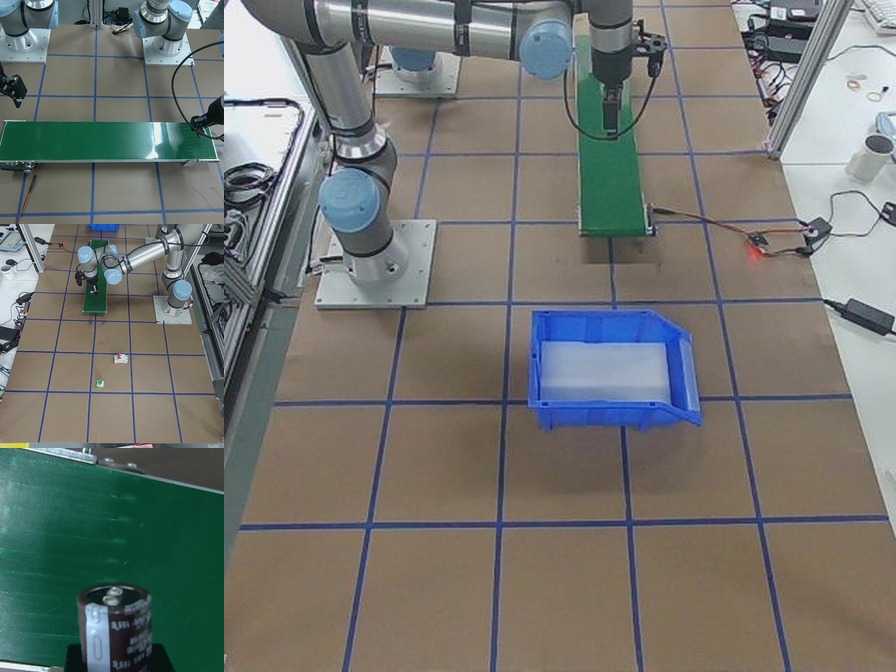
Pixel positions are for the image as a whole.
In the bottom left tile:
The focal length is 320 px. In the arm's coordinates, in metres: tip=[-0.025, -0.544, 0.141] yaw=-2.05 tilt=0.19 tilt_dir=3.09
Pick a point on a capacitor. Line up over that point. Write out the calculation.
Capacitor: at (116, 638)
Where the gripper would land: (113, 664)
Gap right in the picture ≈ -0.003 m
Gap up in the picture ≈ 0.029 m
Picture right, in the arm's axes = (cos(yaw), sin(yaw)) = (cos(-2.05), sin(-2.05)) = (-0.461, -0.887)
Picture up, in the arm's axes = (-sin(yaw), cos(yaw)) = (0.887, -0.461)
Move = gap right × picture right + gap up × picture up = -0.003 × (-0.461, -0.887) + 0.029 × (0.887, -0.461) = (0.027, -0.011) m
Goal = tip + move = (-0.025, -0.544) + (0.027, -0.011) = (0.002, -0.555) m
Distance to move = √(0.027² + (-0.011)²) = 0.029 m
Lined up before moving (within 0.02 m)? 0.029 ≥ 0.02, so no
